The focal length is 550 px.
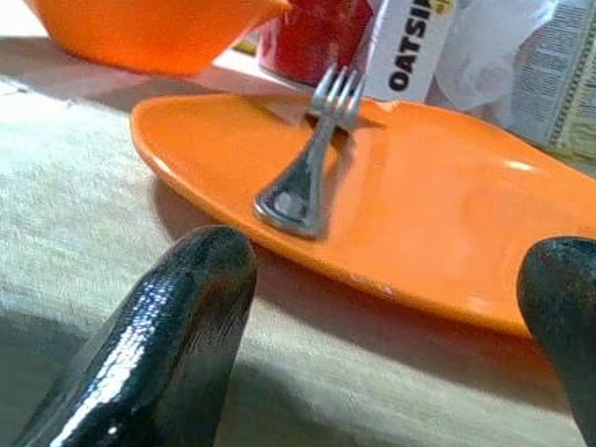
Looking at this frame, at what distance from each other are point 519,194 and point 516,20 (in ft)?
0.54

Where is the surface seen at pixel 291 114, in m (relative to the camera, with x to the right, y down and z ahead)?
(-0.003, -0.053, 0.268)

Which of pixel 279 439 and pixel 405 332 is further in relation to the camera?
pixel 405 332

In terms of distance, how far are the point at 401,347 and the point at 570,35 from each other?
0.34 m

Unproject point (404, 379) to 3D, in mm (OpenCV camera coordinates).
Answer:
(22, 32, 111)

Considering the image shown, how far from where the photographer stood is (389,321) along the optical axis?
0.13 meters

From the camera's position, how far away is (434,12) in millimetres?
351

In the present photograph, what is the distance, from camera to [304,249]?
0.13 metres

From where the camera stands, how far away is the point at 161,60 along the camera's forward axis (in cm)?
32.2

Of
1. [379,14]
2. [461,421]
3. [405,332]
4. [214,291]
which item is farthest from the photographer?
[379,14]

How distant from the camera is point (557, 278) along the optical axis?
8.7 cm

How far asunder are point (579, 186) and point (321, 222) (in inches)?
6.34

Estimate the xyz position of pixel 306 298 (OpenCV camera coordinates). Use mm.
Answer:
(2, 18, 130)

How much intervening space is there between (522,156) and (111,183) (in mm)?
212

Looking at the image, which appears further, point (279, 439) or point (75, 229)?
point (75, 229)

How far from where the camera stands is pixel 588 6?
35.5 cm

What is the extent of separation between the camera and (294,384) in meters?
0.10

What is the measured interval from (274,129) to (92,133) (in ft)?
0.24

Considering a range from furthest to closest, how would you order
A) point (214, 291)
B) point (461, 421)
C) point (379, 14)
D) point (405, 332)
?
1. point (379, 14)
2. point (405, 332)
3. point (461, 421)
4. point (214, 291)

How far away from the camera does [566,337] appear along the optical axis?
0.09 meters

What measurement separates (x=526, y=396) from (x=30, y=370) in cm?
10.2

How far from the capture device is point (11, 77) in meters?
0.26

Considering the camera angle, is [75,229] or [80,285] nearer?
[80,285]
